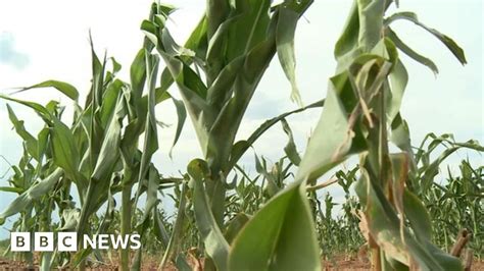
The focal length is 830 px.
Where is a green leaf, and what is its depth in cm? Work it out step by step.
Position in the image: (326, 141)
Endpoints: (309, 181), (347, 74)
Span in the image = √((347 − 309)² + (181 − 74)²) = 114 px
Real span ≈ 20.1 cm
Depth = focal length × real span ÷ span in the image = 830 × 20.1 ÷ 114 = 146.3 cm
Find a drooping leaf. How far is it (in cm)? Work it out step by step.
Position in the image: (56, 86)
Endpoints: (16, 91), (78, 92)
Span in the image = √((78 − 16)² + (92 − 91)²) = 62 px
Real span ≈ 21.9 cm
Depth = focal length × real span ÷ span in the image = 830 × 21.9 ÷ 62 = 293.2 cm
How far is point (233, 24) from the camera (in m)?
2.199
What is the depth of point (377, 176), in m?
1.578
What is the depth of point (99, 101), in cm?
279.2
